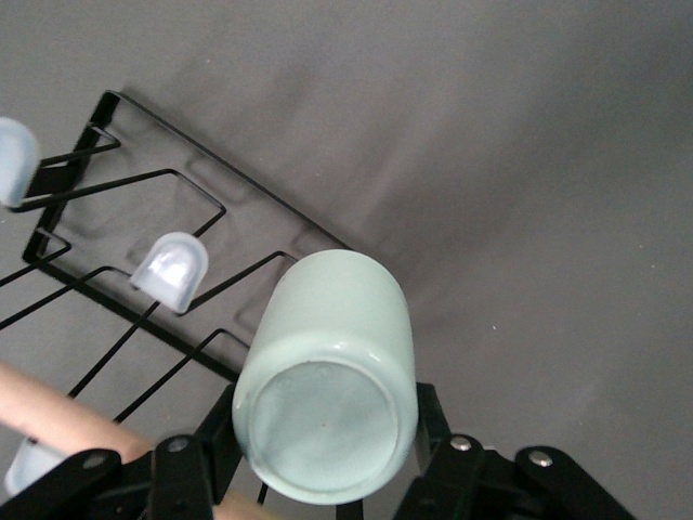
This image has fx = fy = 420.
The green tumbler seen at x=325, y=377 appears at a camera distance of 4.7 in.
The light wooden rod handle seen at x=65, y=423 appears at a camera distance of 4.9 in.
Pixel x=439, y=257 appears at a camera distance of 11.8 in.
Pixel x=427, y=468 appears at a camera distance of 4.0 in.
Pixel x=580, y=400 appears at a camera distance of 13.2 in.
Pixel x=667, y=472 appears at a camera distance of 14.0 in.
